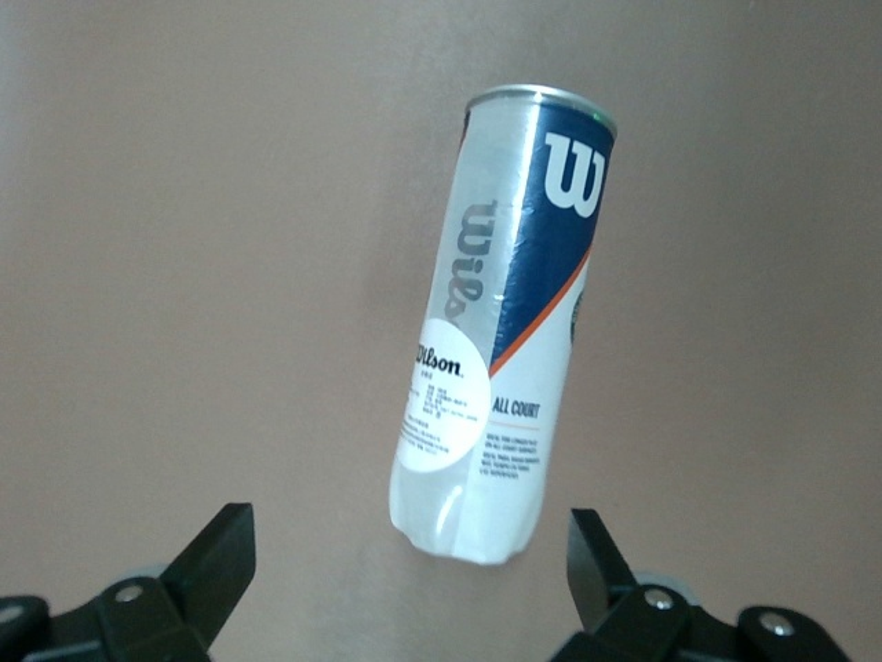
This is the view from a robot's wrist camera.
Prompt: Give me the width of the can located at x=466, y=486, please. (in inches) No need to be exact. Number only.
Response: 3

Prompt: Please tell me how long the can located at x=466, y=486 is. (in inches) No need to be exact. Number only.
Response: 8

